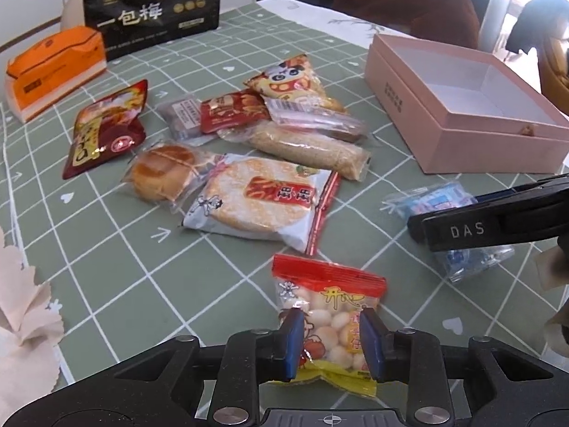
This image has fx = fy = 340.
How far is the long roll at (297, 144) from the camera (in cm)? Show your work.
Physical size ≈ 11.2 cm
Endpoints: (247, 129), (366, 166)
Size in the image = √((366 − 247)² + (166 − 129)²) = 125 px
Depth = focal length × physical size ÷ size in the image = 340 × 11.2 ÷ 125 = 30.5 cm
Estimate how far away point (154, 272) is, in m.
0.211
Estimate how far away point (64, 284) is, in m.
0.191
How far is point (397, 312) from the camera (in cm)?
21.8
